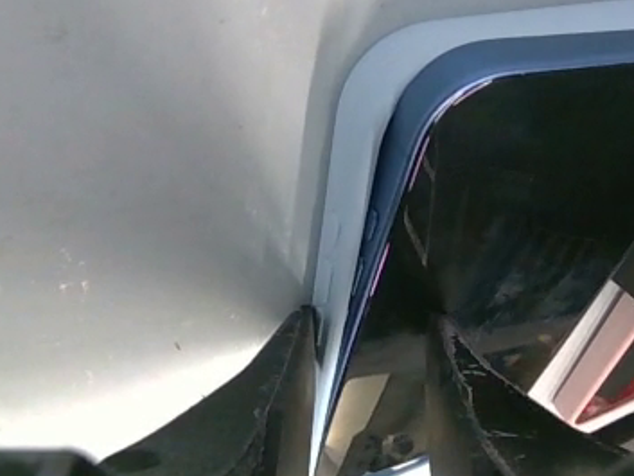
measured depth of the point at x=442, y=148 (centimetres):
10
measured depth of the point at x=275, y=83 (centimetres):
11
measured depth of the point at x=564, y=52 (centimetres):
10
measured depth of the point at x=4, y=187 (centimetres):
10
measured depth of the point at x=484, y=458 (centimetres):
7
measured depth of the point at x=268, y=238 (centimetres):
13
